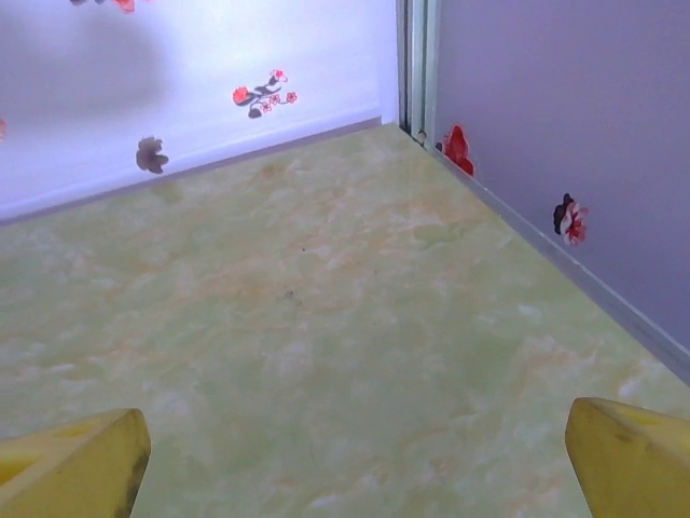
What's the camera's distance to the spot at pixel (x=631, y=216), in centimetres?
31.1 cm
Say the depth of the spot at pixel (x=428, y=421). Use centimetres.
23.2 cm
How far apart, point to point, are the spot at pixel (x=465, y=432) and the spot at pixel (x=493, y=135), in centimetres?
31.5 cm
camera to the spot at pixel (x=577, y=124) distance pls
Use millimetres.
330 mm
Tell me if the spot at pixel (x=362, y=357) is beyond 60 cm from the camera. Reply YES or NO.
NO
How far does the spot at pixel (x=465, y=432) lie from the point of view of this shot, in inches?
8.9 in
